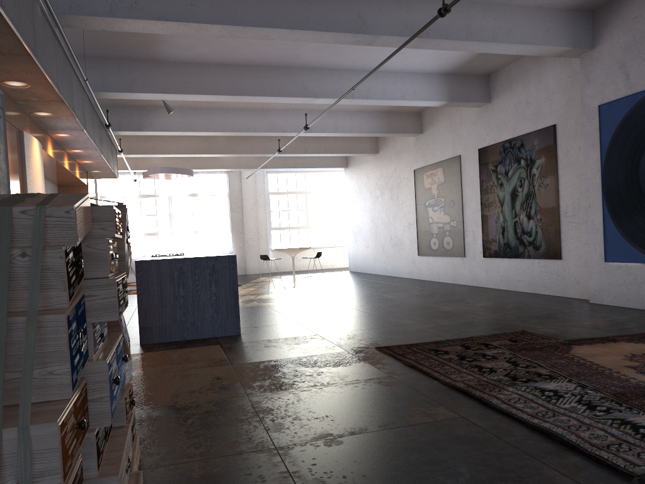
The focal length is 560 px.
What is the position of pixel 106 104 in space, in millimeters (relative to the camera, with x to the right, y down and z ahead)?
(-4695, -2935, 10927)

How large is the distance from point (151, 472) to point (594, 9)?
7721 millimetres

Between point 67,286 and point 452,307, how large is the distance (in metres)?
6.95

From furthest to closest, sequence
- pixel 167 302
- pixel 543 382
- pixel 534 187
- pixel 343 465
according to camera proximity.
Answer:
pixel 534 187
pixel 167 302
pixel 543 382
pixel 343 465

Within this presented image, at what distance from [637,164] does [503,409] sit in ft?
16.3

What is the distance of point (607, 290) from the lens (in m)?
7.56

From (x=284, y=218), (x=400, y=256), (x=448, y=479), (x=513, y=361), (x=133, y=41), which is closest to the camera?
(x=448, y=479)

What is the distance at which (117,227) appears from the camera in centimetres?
213

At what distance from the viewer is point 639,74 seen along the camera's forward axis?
686 centimetres

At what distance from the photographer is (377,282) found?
1345 centimetres

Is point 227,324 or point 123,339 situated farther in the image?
point 227,324

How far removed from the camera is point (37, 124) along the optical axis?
6.94m

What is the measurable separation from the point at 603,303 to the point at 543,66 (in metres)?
3.88

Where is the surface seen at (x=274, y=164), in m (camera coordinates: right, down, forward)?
(-2.31, -2.88, 17.86)

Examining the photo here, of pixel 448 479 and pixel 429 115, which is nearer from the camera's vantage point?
pixel 448 479

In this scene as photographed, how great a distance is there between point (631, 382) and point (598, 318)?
9.86 feet

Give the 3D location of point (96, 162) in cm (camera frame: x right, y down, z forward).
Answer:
(-457, -167, 1019)

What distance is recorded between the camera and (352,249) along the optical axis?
18607 millimetres

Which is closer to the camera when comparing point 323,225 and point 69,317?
point 69,317

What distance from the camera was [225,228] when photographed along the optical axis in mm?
20029

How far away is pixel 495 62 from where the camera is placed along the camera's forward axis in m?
9.57

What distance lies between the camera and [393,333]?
6.20 m

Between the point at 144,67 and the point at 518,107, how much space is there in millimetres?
6134
